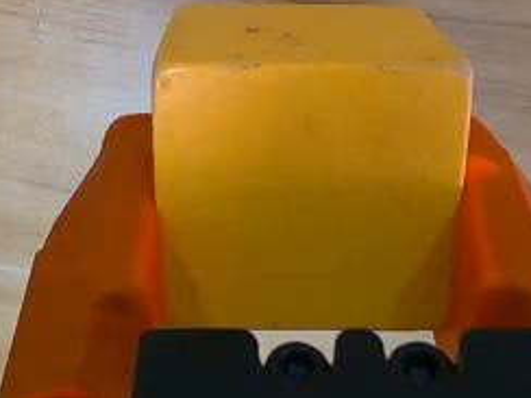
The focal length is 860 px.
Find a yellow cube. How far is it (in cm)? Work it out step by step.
Location: (312, 122)
Edges: (155, 166), (464, 166)
Apparent size = 464 - 155 = 309 px
Actual size ≈ 4.2 cm
Distance = focal length × actual size / apparent size = 860 × 4.2 / 309 = 11.7 cm
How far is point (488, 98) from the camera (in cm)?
24.3
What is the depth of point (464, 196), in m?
0.119
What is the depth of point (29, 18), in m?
0.242
